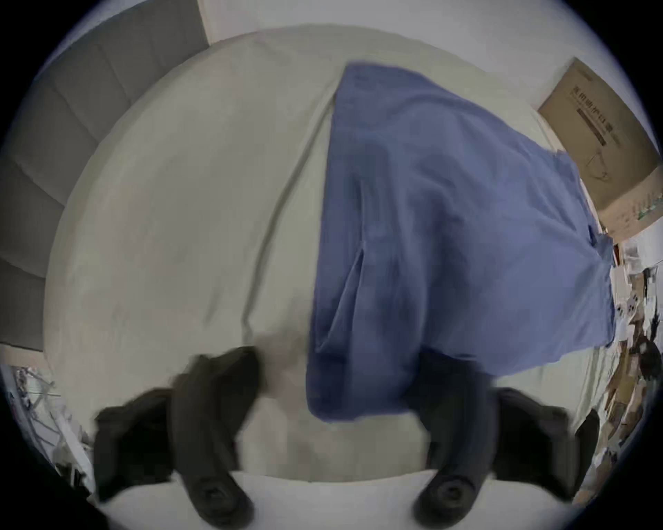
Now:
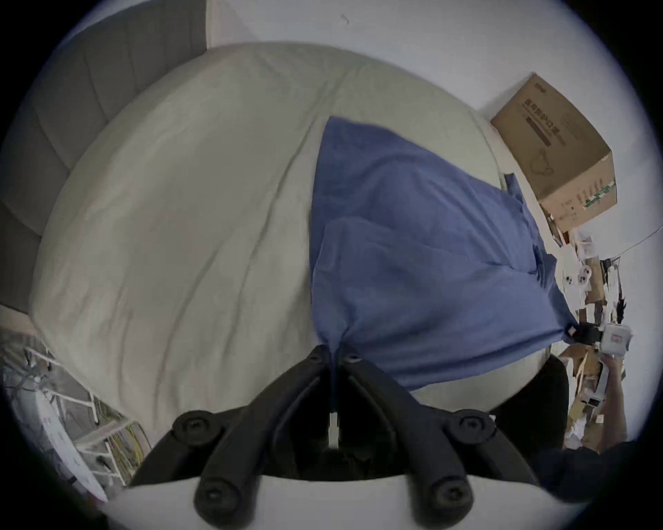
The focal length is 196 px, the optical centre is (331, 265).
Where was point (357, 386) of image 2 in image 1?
on the gripper
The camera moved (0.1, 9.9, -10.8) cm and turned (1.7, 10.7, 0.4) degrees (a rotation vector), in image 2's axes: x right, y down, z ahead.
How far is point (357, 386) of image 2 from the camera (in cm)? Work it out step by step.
Same point in image 1: it moves with the camera, so can't triangulate
Depth by eye ≈ 7.0 cm
